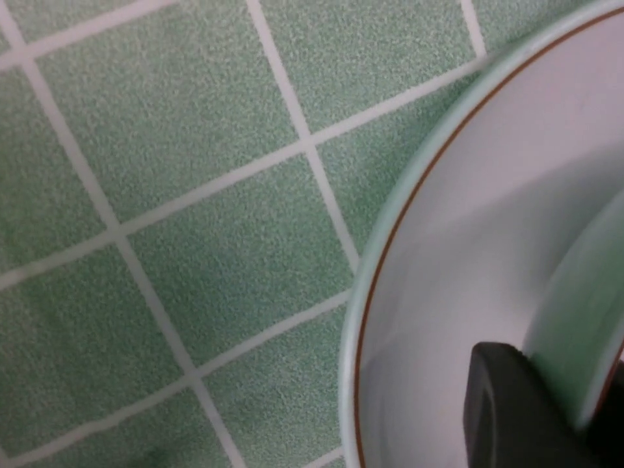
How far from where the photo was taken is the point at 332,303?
14.6cm

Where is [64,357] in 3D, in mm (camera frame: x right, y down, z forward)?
(-56, 28, 132)

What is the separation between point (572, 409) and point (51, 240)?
106mm

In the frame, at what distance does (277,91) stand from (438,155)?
39 millimetres

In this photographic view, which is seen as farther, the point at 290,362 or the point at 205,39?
the point at 290,362

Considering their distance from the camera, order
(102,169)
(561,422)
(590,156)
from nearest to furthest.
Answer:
(561,422), (102,169), (590,156)

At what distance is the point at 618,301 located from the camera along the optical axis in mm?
91

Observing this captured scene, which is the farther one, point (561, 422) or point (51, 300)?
point (51, 300)

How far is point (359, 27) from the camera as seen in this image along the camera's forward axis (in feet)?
0.435

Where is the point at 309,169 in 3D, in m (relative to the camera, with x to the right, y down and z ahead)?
(-0.001, -0.015, 0.137)

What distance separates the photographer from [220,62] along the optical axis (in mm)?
127

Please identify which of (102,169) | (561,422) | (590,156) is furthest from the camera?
(590,156)

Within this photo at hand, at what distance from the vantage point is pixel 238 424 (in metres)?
0.147

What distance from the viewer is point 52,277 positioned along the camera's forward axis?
0.418 feet

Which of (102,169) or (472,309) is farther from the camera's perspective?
(472,309)

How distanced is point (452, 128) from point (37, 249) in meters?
0.095

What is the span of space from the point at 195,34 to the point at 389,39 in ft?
0.144

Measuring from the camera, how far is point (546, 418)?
90 millimetres

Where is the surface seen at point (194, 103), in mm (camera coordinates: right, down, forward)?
(-25, -28, 127)

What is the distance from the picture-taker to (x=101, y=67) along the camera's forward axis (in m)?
0.121

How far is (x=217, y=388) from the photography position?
0.143m

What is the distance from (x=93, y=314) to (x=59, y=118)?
43 millimetres

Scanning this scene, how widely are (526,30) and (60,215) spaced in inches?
4.56
